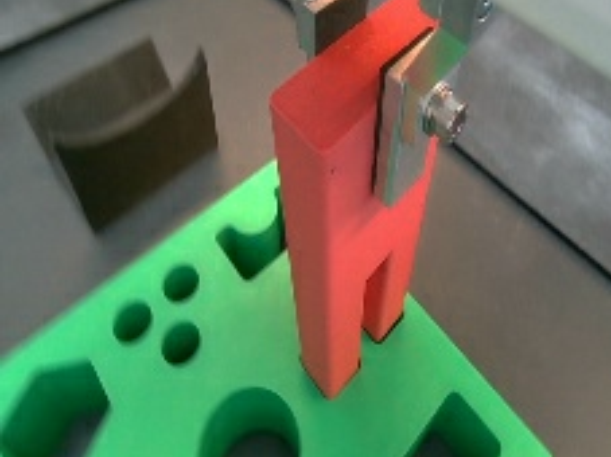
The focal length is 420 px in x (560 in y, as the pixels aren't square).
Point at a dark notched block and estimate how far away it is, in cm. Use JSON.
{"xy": [119, 133], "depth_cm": 30.8}
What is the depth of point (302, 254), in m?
0.152
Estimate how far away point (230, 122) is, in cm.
40.8
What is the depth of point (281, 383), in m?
0.235
